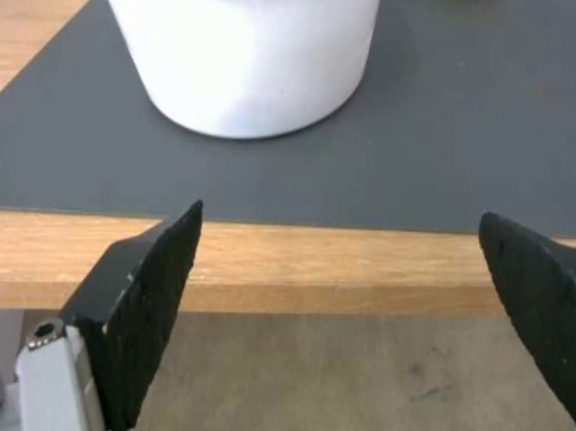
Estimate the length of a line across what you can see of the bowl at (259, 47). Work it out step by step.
Physical size ~ 17.3 cm
Edges: (127, 47), (369, 47)
Size in pixels = 369 - 127 = 242 px
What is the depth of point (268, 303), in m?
0.205
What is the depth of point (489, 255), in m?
0.117
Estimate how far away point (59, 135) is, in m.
0.269
